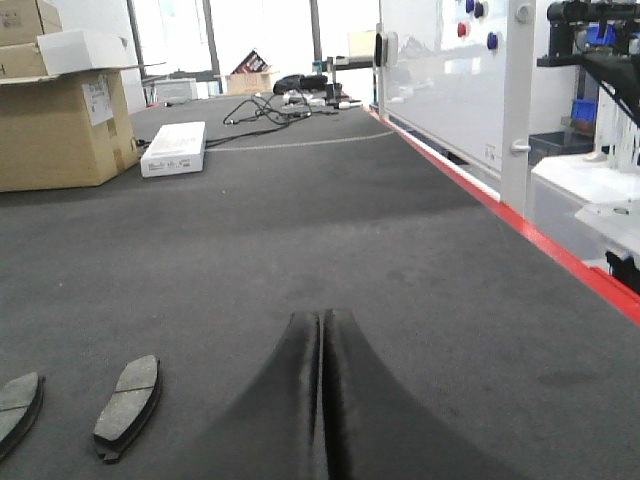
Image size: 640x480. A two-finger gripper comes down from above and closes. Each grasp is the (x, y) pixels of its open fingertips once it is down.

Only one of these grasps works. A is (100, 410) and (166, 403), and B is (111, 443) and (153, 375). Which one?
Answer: A

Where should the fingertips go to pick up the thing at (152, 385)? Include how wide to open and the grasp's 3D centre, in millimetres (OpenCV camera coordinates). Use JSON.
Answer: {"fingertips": [[101, 406], [170, 399]], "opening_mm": 55, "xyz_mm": [-148, 145, 404]}

